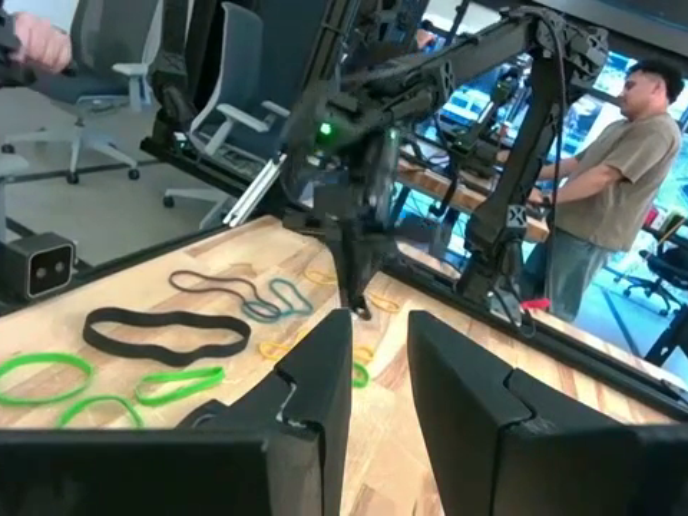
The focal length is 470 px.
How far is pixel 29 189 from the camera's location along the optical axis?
2339 mm

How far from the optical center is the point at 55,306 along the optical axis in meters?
0.413

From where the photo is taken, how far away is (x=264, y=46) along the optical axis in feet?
8.309

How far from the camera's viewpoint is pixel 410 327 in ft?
0.351

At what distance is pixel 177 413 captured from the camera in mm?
360

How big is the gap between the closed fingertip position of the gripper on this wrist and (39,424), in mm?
308

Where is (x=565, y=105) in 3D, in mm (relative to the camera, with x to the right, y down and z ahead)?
(279, -193, 584)

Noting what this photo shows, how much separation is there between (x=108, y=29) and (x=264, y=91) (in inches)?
43.74

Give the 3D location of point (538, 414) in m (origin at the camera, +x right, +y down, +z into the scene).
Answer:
(0.025, 0.020, 0.060)

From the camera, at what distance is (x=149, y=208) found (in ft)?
8.620

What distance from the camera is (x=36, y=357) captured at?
14.07 inches

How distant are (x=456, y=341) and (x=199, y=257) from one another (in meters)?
0.538

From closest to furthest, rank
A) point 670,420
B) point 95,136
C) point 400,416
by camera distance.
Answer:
point 400,416 < point 670,420 < point 95,136

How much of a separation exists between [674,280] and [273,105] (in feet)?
11.721

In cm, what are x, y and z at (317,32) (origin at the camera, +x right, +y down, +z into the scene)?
(-4.0, -34.2, 70.4)

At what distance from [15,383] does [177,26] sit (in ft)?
2.106

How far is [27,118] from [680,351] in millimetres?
3602

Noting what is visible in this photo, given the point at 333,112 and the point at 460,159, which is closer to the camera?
the point at 333,112

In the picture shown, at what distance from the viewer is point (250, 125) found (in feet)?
7.847

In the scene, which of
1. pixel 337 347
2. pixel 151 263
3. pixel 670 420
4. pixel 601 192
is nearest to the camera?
pixel 337 347

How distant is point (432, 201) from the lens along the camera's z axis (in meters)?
1.798

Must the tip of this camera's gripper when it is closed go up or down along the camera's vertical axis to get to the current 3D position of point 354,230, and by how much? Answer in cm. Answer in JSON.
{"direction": "up", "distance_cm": 4.7}

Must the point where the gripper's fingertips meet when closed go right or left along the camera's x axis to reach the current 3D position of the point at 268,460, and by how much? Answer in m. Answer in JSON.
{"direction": "left", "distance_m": 0.017}

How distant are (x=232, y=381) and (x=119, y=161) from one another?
3.010 metres

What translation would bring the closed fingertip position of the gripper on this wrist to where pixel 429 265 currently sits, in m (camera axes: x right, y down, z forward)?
(0.137, -0.005, 0.703)

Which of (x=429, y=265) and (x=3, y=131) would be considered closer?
(x=429, y=265)

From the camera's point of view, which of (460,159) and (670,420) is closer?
(670,420)
